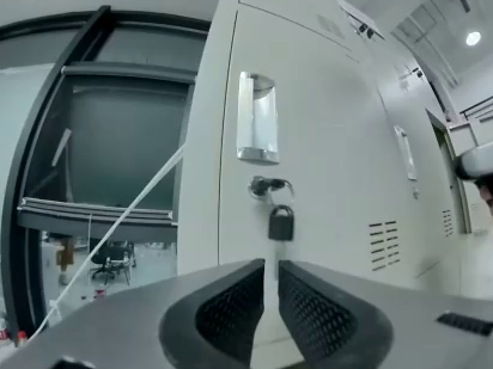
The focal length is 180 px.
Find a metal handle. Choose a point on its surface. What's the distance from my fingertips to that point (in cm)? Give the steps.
Where the fingertips would meet: pixel (284, 257), depth ≈ 11.0 cm
Metal handle: pixel (256, 118), depth ≈ 17.7 cm
Ahead = object depth - fingertip depth = 17.7 - 11.0 = 6.7 cm
Right of the fingertips ≈ -2.4 cm
Down from the fingertips ≈ -11.0 cm
Distance = √(ahead² + right² + down²) = √(6.7² + (-2.4)² + (-11.0)²) = 13.1 cm
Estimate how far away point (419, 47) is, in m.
3.365
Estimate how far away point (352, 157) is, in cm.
22.1
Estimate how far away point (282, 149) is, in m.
0.179
